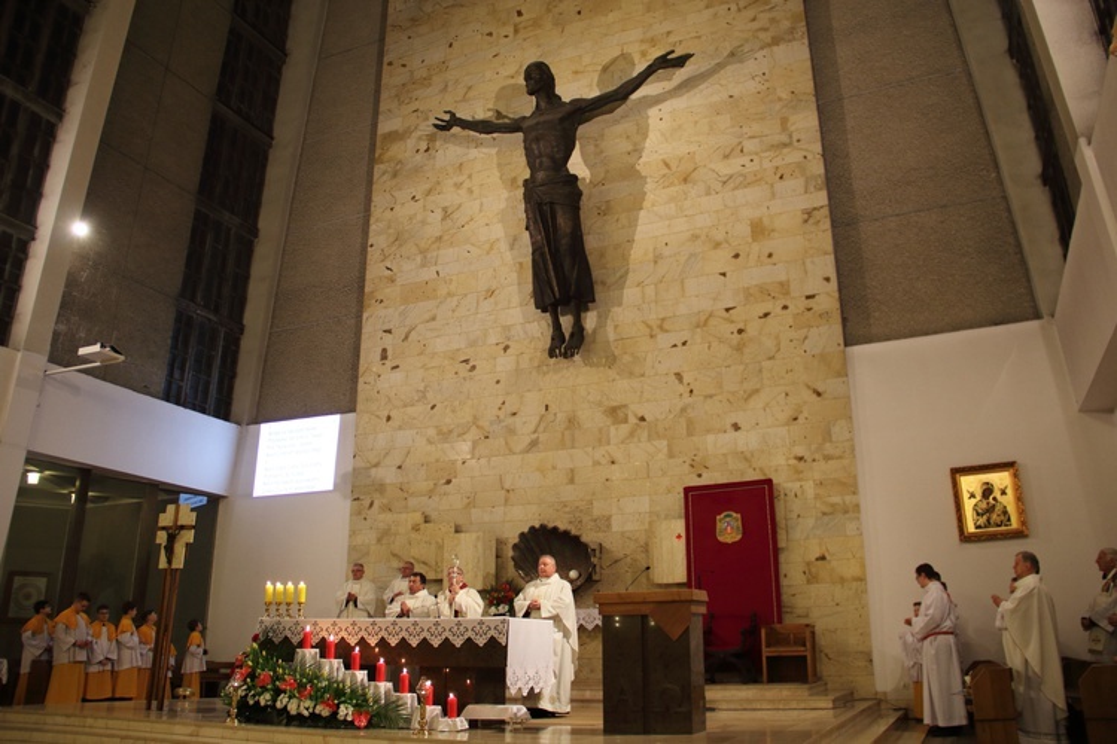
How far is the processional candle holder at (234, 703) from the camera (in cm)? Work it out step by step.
Opposite edges: (234, 682), (232, 725)
Real span ~ 28.9 cm
Span in pixels = sqrt((234 - 232)**2 + (725 - 682)**2) = 43 px
Focal length ~ 900 px
Depth = focal length * real span / span in pixels = 900 * 28.9 / 43 = 604.9 cm
